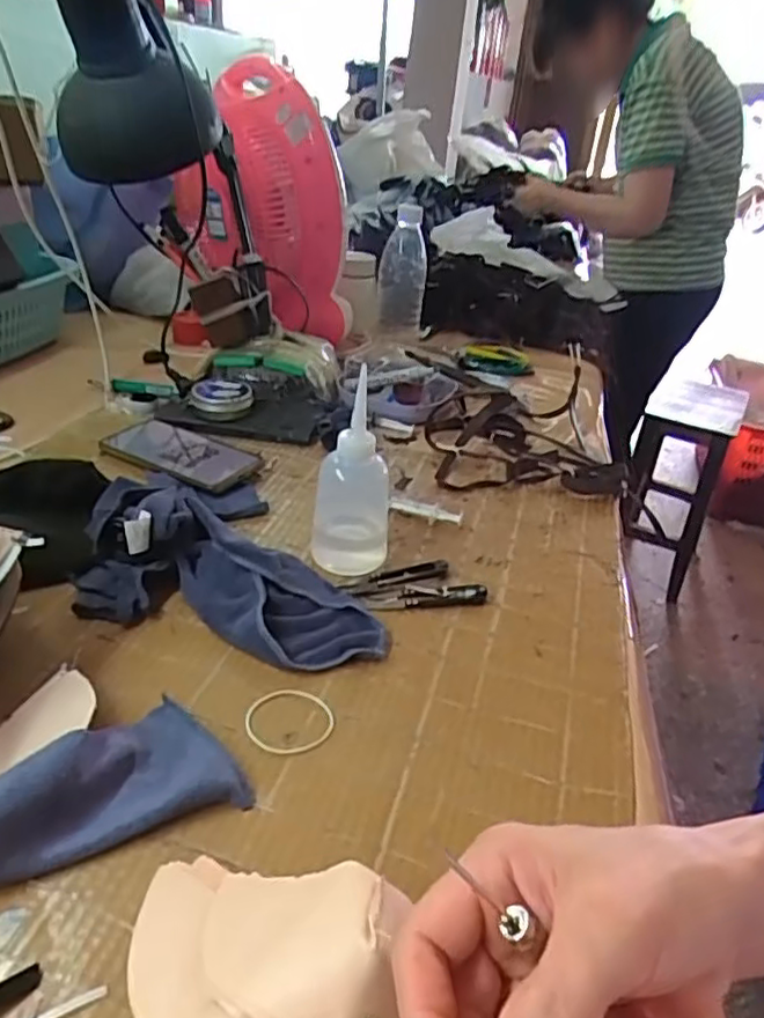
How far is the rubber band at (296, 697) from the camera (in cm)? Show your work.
Opposite edges: (244, 722), (335, 722)
Real size: about 5.9 cm
Apparent size = 335 - 244 = 91 px
Focal length: about 730 px
Depth = focal length * real size / apparent size = 730 * 5.9 / 91 = 47.3 cm
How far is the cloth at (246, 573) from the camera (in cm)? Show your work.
Opposite edges: (93, 553), (388, 631)
Real size: about 23.4 cm
Apparent size = sqrt((388 - 93)^2 + (631 - 553)^2) = 305 px
Depth = focal length * real size / apparent size = 730 * 23.4 / 305 = 56.0 cm
